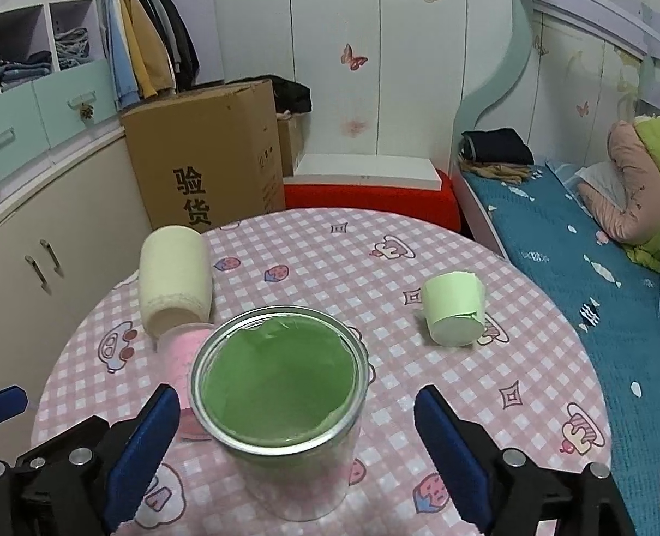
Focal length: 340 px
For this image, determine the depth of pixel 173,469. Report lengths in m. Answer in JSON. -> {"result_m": 0.195}
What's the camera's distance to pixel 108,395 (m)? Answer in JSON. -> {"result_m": 0.241}
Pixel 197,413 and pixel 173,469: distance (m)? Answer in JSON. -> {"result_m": 0.148}
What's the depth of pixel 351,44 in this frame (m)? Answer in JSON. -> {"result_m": 1.292}
